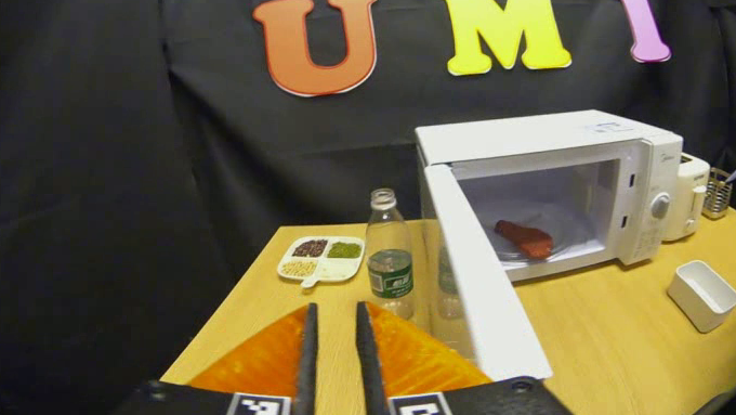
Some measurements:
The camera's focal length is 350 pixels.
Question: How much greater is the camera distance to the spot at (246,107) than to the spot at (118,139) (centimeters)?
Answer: 15.9 cm

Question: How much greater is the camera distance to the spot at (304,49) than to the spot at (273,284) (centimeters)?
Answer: 13.7 cm

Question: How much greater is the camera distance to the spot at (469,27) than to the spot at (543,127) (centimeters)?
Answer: 19.5 cm

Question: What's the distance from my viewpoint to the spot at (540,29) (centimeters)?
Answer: 68.3 cm

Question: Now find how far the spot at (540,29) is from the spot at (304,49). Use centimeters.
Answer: 59.8 cm

